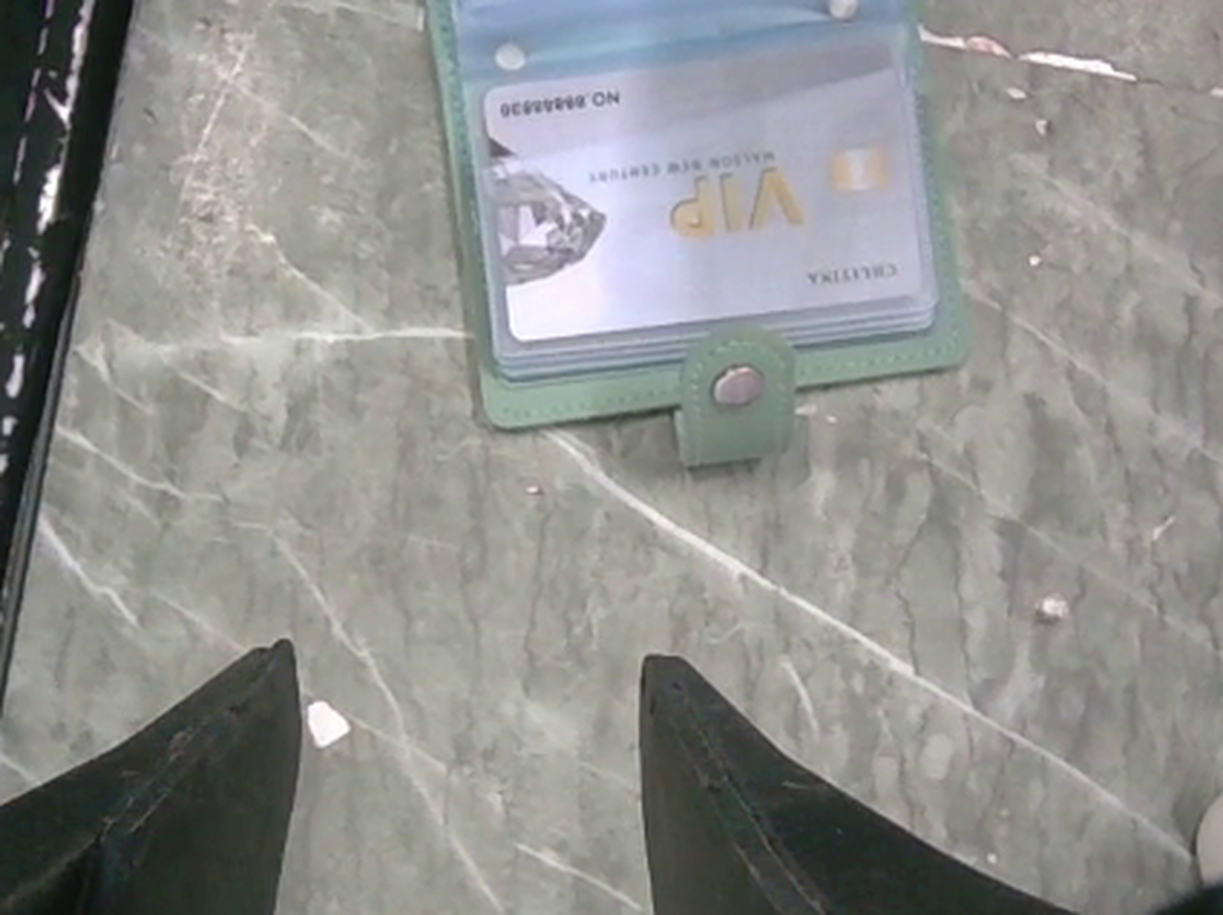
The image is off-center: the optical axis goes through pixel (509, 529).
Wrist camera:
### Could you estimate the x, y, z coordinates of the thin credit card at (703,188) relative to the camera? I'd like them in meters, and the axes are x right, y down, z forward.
[0.040, -0.071, 0.259]

